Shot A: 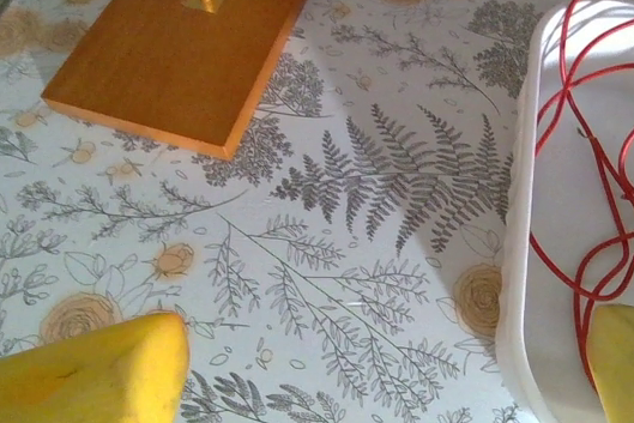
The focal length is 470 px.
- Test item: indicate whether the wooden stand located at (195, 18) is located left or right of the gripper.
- It's left for the wooden stand located at (195, 18).
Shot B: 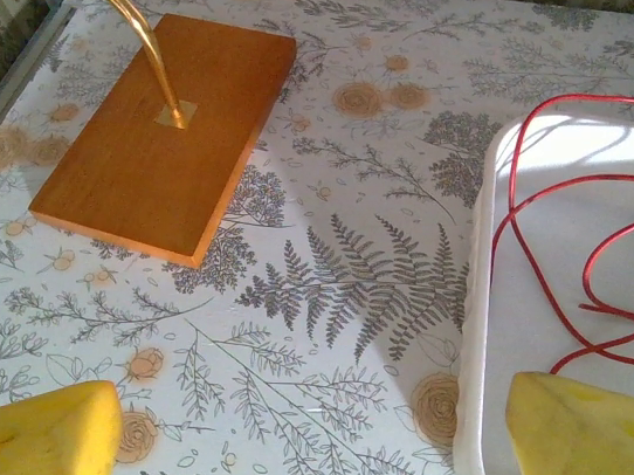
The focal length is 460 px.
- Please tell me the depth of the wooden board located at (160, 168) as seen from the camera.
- Its depth is about 31.3cm.
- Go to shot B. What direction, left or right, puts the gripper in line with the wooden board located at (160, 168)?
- left
